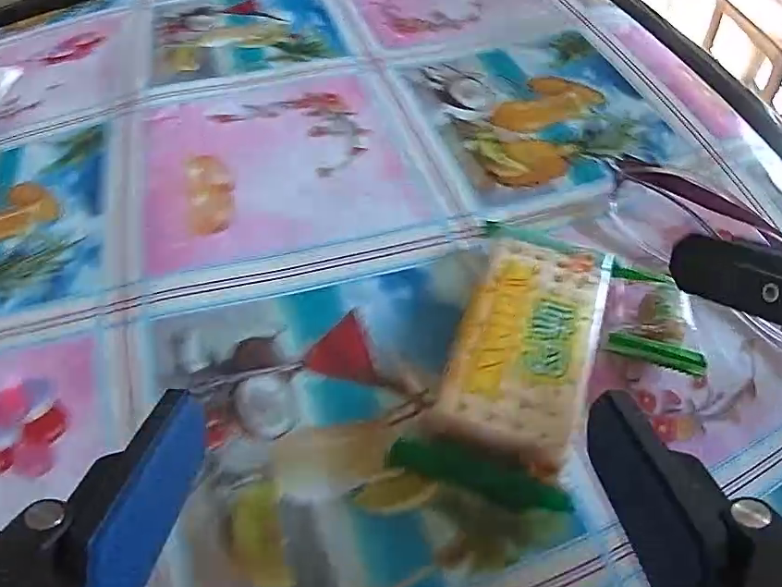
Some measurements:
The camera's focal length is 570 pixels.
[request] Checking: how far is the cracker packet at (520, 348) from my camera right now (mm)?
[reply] 189 mm
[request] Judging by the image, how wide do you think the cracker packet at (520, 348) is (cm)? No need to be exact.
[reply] 5 cm
